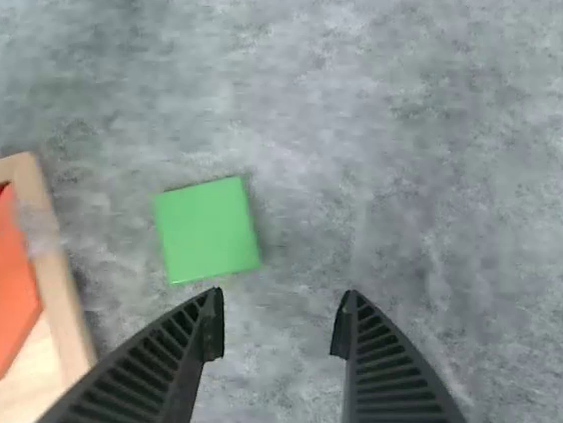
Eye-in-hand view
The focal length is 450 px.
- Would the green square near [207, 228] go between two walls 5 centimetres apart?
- Yes
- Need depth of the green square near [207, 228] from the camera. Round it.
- ~18 centimetres
